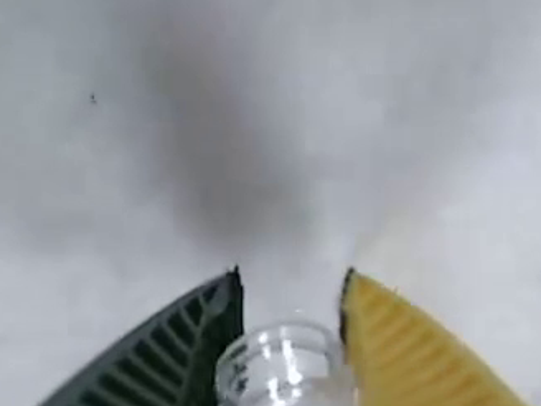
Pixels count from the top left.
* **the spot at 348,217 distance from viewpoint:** 13.7 centimetres
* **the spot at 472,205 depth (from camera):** 13.7 centimetres
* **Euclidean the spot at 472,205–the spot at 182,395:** 6.7 centimetres
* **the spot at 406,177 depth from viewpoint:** 13.4 centimetres
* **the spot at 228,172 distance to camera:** 13.1 centimetres
